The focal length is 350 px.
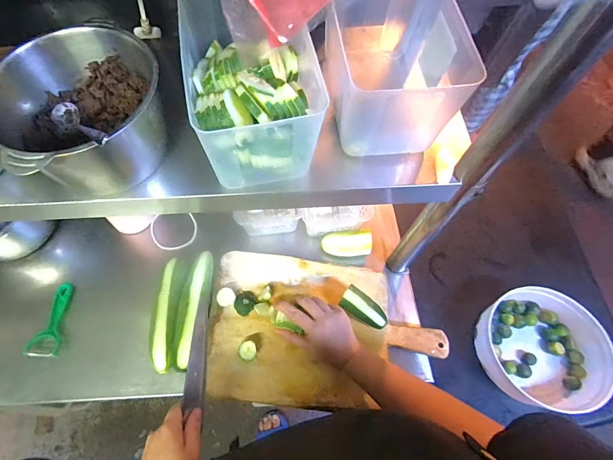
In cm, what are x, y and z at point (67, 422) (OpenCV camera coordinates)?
(-89.5, 71.8, 121.4)

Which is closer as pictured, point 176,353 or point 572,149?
point 176,353

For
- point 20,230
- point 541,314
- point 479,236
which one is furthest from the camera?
point 479,236

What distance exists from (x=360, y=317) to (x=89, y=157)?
0.457 meters

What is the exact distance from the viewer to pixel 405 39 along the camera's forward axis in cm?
48.6

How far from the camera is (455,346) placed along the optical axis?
28.29 inches

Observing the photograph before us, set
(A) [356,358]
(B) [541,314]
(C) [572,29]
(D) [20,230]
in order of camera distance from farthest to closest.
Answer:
(B) [541,314], (D) [20,230], (A) [356,358], (C) [572,29]

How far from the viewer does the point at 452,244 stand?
85.8cm

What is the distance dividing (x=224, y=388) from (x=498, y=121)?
0.521 meters

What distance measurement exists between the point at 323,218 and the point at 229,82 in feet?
1.233

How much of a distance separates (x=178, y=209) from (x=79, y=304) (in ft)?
0.873

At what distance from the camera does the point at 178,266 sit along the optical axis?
0.613 m

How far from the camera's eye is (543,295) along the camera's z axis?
73.8 centimetres

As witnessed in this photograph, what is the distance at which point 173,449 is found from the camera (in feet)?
1.309

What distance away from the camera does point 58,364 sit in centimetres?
56.9

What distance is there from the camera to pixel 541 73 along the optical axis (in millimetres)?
299

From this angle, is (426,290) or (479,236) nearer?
(426,290)

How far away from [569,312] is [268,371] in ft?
1.918

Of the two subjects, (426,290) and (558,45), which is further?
(426,290)

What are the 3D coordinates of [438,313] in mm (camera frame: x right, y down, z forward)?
(262, 170, 740)

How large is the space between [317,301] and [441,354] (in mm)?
231

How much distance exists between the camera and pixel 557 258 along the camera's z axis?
2.759 feet

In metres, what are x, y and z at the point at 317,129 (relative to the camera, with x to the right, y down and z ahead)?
(0.010, -0.098, 0.342)
